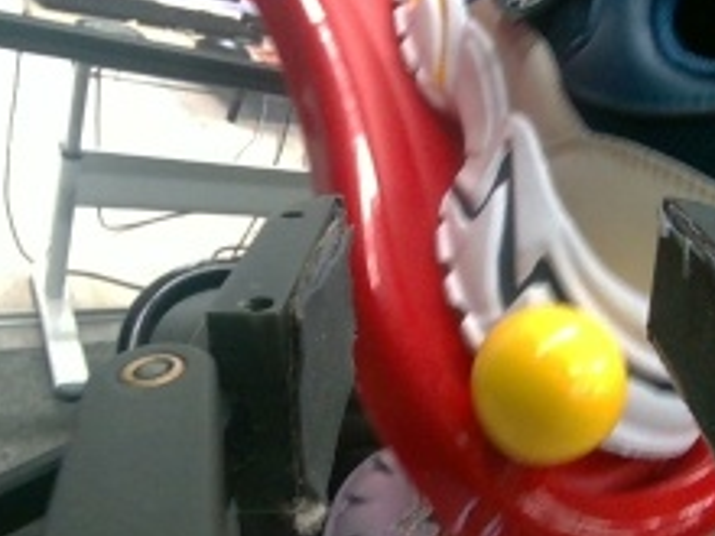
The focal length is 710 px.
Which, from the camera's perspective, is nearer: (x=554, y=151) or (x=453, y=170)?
(x=554, y=151)

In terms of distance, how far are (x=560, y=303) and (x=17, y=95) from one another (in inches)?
72.67

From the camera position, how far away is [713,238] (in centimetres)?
8.7

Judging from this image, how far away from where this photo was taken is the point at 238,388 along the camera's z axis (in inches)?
3.20

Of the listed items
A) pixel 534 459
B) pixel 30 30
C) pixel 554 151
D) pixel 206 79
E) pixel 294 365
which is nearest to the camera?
pixel 294 365

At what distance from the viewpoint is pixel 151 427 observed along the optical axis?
2.69 inches

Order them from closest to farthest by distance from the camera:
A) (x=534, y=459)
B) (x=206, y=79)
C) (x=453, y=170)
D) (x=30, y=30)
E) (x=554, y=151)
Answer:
(x=534, y=459) < (x=554, y=151) < (x=453, y=170) < (x=30, y=30) < (x=206, y=79)

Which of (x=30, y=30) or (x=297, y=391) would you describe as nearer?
(x=297, y=391)

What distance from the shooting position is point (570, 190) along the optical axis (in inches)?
6.30

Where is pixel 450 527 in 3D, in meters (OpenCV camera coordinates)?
(0.020, 0.056, 0.150)

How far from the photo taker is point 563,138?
0.164 metres

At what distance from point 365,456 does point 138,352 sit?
28.9cm

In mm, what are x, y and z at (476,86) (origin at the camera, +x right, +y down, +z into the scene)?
(35, -53, 201)

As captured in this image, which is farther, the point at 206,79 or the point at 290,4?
the point at 206,79

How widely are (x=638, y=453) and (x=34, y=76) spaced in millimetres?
1782

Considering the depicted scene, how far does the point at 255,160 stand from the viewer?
194.8cm

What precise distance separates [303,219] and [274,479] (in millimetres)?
36

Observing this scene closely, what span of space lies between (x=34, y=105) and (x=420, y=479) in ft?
5.815

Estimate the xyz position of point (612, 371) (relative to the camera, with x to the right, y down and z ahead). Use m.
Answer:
(0.050, 0.020, 0.132)

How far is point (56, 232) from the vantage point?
5.691ft

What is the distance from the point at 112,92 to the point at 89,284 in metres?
0.497

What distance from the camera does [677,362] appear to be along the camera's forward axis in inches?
3.78

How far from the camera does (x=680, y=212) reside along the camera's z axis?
0.096m
